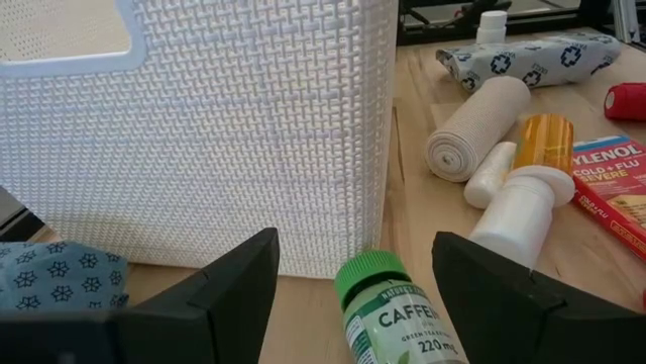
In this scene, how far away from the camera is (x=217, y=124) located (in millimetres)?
155

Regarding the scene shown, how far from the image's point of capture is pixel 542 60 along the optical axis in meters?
0.42

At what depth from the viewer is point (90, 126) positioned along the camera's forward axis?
0.546 ft

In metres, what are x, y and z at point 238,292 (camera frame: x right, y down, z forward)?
(-0.019, 0.023, 0.070)

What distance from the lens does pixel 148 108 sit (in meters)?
0.15

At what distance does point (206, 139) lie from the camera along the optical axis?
0.16 m

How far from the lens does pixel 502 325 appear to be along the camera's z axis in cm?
7.1

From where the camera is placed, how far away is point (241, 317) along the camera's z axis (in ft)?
0.24

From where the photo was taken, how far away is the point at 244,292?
74mm

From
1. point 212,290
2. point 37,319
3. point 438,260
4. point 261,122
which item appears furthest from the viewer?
point 261,122

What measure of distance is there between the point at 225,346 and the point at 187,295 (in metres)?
0.01

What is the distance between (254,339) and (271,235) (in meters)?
0.03

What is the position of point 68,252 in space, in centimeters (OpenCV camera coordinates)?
(-14.6, 3.8, 18.3)

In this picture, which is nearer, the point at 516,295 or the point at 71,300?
the point at 516,295

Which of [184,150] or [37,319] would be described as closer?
[37,319]

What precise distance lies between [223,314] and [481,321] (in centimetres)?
6.0

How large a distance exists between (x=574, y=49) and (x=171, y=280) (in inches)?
21.17
